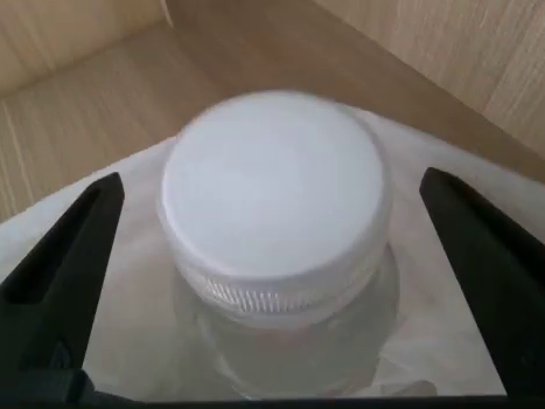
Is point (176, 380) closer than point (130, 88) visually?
Yes

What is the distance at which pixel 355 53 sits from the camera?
0.40 m

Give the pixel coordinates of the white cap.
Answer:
(271, 205)

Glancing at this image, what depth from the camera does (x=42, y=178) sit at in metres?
0.33

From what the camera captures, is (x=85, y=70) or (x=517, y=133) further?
(x=85, y=70)

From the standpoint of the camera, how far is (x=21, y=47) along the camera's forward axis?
36.5 cm

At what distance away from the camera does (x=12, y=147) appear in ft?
1.17

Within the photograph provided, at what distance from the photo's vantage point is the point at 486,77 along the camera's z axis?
29.2cm

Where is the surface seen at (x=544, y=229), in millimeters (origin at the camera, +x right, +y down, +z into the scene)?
(192, 18, 287)

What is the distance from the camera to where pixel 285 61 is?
0.41 metres

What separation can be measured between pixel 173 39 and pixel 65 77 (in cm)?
12.9

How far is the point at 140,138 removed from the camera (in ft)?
1.17

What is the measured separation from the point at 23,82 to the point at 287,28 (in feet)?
0.98

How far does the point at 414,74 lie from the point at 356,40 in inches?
3.00

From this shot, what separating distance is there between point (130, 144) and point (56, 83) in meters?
0.14

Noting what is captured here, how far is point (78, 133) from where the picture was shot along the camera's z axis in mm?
363

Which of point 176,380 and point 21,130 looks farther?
point 21,130

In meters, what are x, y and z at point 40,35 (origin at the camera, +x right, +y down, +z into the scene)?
(-0.237, -0.172, 0.366)
